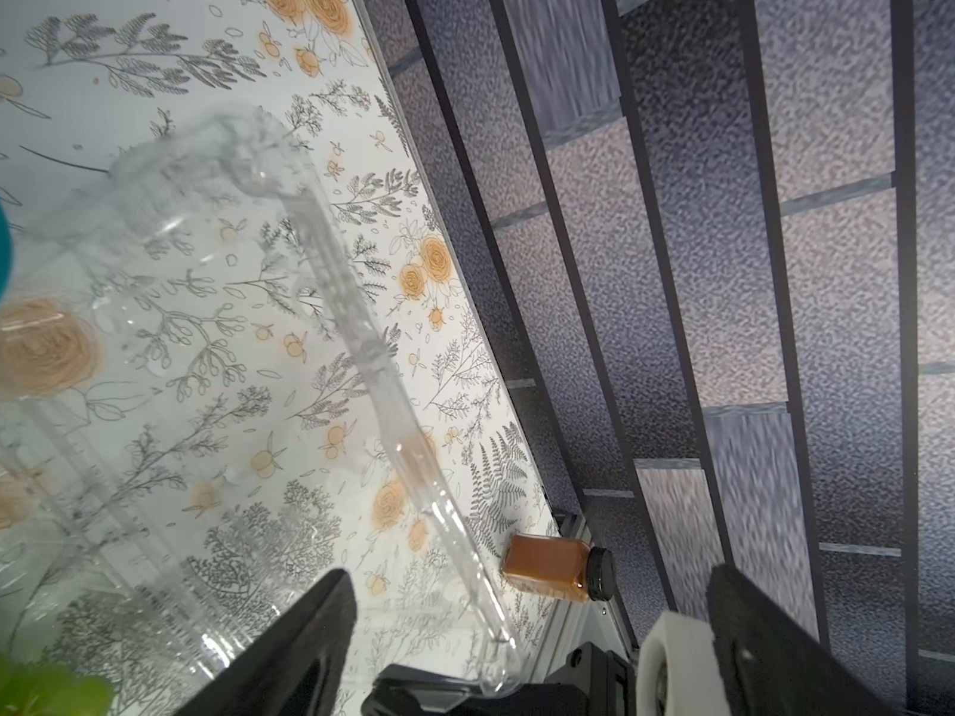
The approach depth from the fingertips to the small bottle is about 19 centimeters.
Along the tool axis, the lid @ (601, 565) sits beyond the tool tip by 19 centimeters.
The left/right gap between the gripper fingers and the lid @ (601, 565) measures 7 centimeters to the right.
